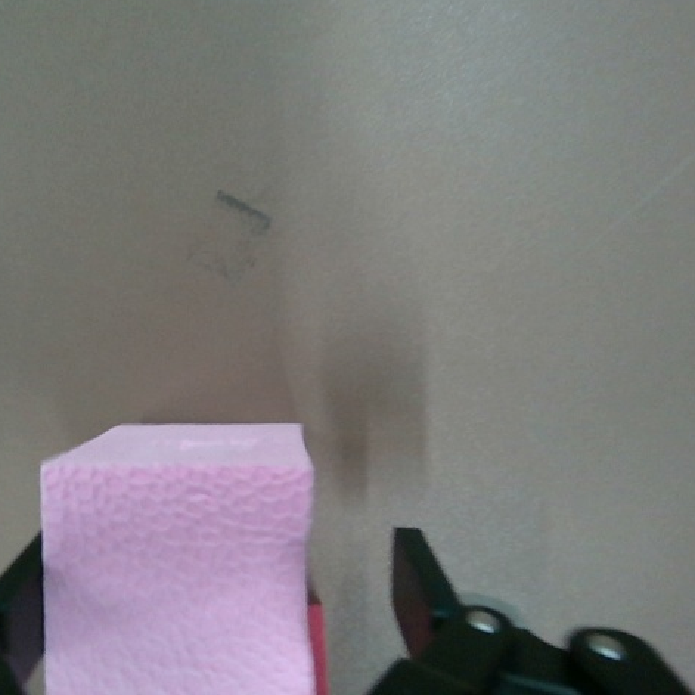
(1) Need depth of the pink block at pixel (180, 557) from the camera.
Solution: about 12.6 centimeters
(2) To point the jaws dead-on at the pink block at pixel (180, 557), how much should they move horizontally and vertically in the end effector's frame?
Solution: left 0.9 centimeters and up 1.9 centimeters
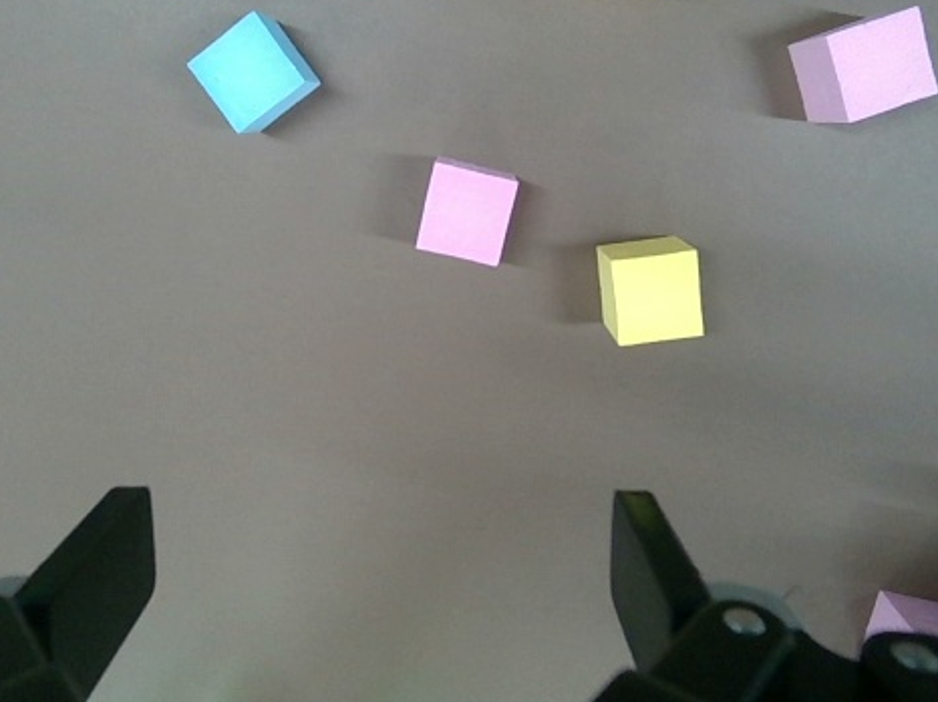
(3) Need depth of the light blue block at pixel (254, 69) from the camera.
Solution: about 53.2 centimeters
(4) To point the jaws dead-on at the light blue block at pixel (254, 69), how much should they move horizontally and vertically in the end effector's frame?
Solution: left 11.1 centimeters and up 14.6 centimeters
